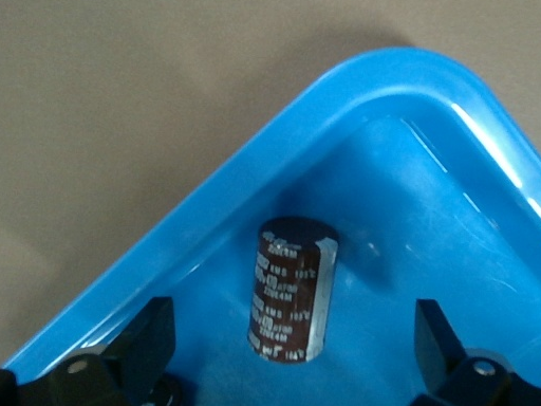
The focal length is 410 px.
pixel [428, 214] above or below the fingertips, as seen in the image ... Above.
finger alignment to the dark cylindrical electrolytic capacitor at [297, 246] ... 3 mm right, 38 mm up.
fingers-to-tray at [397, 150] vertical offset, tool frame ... 69 mm up.
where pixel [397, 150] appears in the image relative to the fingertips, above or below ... Above.
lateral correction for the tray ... 40 mm right.
